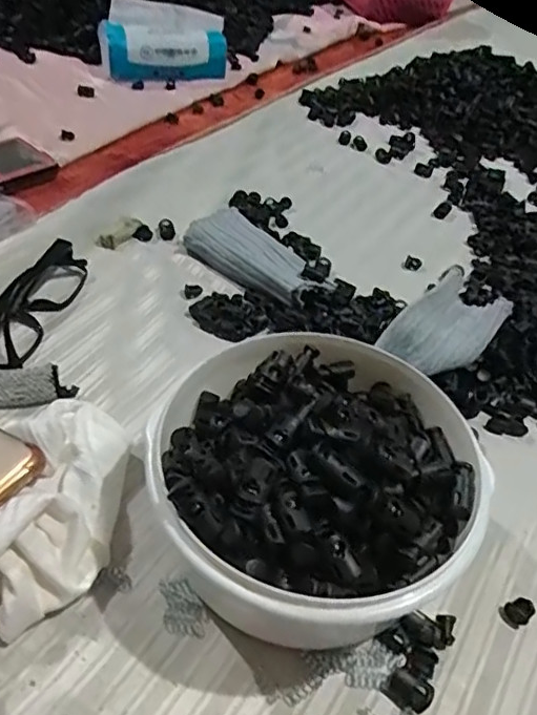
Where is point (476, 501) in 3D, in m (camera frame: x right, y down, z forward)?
(0.096, 0.067, 0.277)

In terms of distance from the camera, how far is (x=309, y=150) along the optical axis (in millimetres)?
672

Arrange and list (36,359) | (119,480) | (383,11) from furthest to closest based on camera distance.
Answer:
(383,11), (36,359), (119,480)

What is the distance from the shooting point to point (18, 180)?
559 mm

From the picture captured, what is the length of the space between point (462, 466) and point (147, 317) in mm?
256

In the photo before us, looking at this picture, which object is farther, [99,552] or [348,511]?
[99,552]

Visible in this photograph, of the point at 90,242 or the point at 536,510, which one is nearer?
the point at 536,510

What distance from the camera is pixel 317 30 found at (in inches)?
40.20

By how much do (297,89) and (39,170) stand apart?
0.404 m

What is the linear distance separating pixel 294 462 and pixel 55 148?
0.533 meters

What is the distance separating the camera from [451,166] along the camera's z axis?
0.678 m

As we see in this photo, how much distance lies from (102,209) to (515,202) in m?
0.414

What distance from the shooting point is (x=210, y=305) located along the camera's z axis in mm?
454

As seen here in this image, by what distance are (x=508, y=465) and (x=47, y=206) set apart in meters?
0.444

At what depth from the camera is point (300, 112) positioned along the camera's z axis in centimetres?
75.3

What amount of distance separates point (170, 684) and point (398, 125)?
69.0 cm

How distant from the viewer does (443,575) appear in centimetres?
24.8

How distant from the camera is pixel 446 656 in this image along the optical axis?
0.293 metres

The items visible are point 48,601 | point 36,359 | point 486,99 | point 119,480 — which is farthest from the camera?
point 486,99

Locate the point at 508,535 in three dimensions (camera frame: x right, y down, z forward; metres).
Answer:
(0.138, 0.103, 0.345)

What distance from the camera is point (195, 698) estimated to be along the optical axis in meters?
0.269

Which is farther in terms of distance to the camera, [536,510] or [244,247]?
[244,247]

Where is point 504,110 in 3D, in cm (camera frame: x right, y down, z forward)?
(29.2, -30.6, 74.4)
